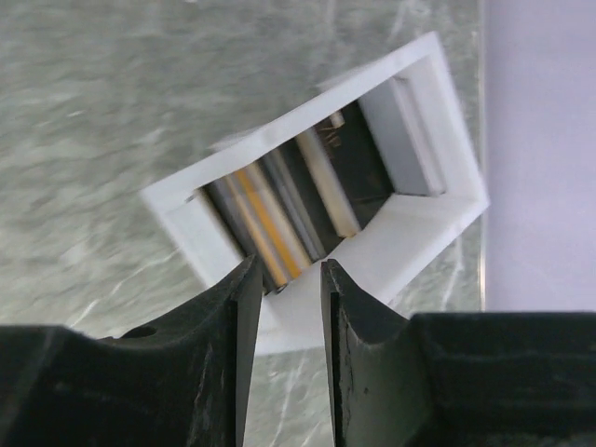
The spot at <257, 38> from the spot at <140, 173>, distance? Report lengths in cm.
~11.5 cm
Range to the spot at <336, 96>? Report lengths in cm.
I'd say 18.1 cm.
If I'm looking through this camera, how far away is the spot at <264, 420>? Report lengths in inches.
Its depth is about 10.7 in.
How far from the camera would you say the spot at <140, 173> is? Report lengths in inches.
About 8.3 in.
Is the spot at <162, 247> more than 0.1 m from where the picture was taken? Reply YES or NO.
YES
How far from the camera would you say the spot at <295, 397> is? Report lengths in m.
About 0.282 m.
